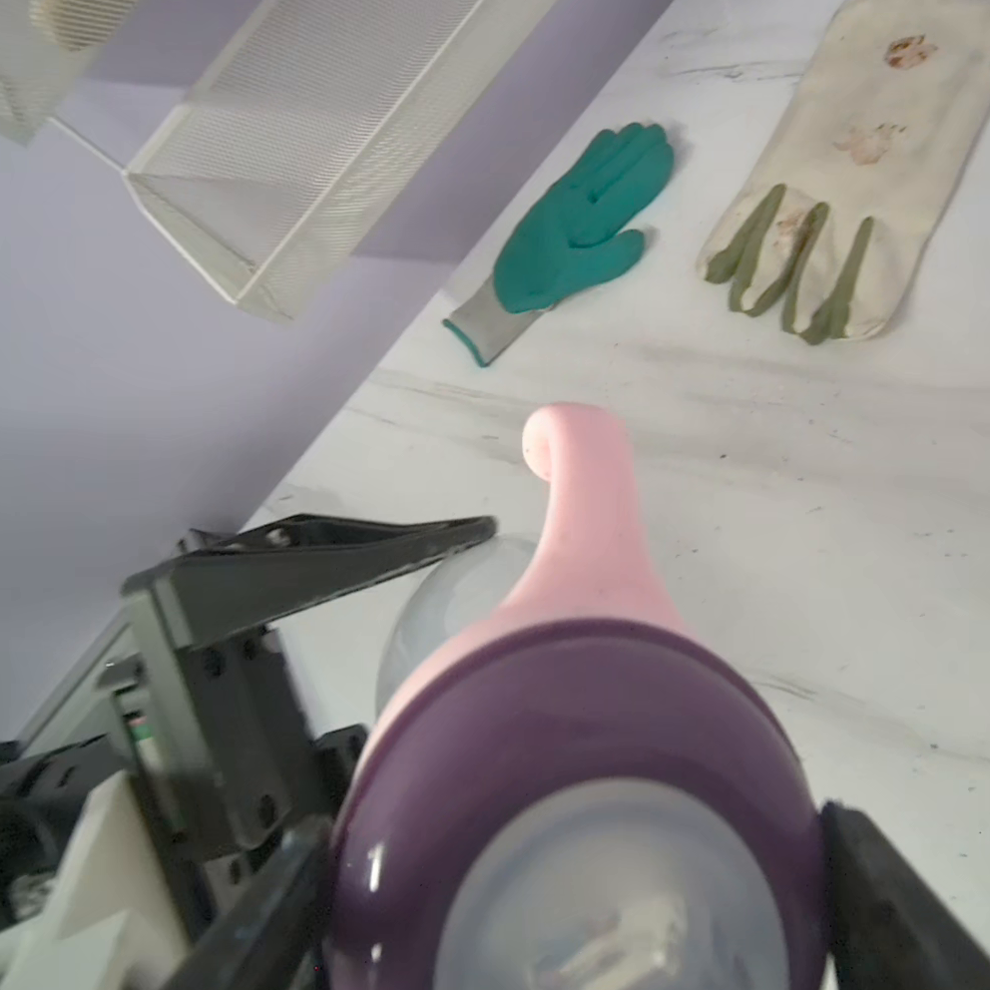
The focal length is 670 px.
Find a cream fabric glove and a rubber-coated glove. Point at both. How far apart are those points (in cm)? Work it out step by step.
Cream fabric glove: pixel (855, 174), depth ≈ 44.6 cm
Rubber-coated glove: pixel (569, 248), depth ≈ 53.4 cm
Gap in the image plane ≈ 19.2 cm
Depth gap = 53.4 - 44.6 = 8.8 cm
Distance = √(gap in the image plane² + depth gap²) = √(19.2² + 8.8²) = 21.1 cm
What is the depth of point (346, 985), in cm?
7.9
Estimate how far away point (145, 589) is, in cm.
16.2
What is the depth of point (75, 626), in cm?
63.3
